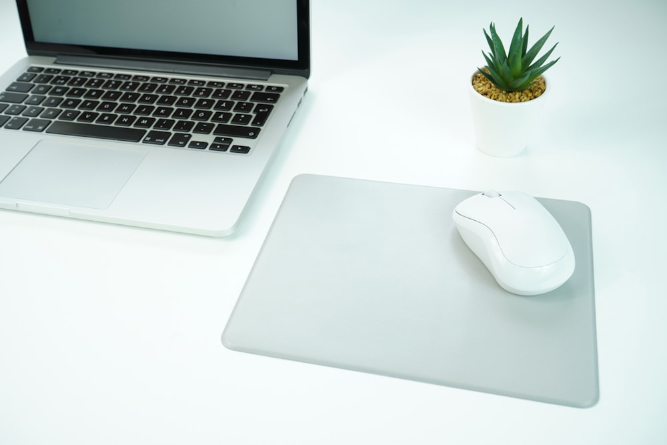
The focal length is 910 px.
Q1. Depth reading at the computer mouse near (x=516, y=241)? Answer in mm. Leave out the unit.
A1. 673

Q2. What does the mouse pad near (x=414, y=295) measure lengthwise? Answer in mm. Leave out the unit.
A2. 262

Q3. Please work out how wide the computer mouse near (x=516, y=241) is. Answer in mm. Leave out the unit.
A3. 63

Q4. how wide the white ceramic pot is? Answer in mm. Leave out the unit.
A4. 81

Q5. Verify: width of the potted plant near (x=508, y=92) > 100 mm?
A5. No.

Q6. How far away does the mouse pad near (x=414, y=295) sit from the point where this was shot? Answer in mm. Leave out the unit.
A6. 693

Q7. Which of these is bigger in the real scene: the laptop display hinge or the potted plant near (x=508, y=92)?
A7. laptop display hinge

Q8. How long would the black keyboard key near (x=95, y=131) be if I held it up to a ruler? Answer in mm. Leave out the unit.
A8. 85

